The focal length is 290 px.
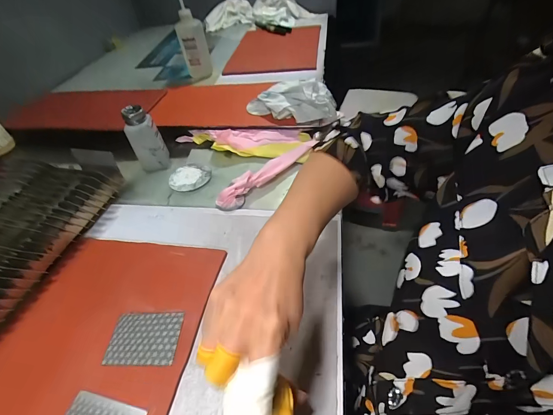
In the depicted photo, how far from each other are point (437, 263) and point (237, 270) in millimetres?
155

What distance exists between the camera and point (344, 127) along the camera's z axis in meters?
0.330

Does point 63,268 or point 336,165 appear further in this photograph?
point 63,268

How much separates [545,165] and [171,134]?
26.17 inches

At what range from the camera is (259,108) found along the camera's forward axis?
677mm

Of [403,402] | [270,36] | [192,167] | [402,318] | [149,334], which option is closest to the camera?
[403,402]

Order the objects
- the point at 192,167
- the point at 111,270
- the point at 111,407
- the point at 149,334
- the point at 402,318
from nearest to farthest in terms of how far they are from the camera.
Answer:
the point at 402,318
the point at 111,407
the point at 149,334
the point at 111,270
the point at 192,167

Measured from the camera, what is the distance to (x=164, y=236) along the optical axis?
479 mm

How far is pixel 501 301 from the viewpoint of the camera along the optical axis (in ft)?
0.544

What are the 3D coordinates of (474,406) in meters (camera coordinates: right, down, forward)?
(0.103, 0.103, 0.149)

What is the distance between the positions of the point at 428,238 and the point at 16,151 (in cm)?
99.5

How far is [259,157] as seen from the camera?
613 millimetres

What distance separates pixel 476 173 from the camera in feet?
0.657

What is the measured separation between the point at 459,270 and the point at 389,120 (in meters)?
0.173

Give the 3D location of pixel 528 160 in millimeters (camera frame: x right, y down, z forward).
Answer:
(158, -29, 180)

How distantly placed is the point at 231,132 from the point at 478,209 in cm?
53.3

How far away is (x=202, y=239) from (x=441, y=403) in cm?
37.7

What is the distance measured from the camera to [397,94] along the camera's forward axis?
132.0 cm

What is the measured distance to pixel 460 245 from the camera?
196 millimetres

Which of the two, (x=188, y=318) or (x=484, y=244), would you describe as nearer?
(x=484, y=244)

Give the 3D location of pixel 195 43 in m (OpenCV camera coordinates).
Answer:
(-0.233, -0.470, 0.823)

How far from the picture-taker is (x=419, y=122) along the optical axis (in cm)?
26.0

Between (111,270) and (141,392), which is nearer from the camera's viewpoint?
(141,392)
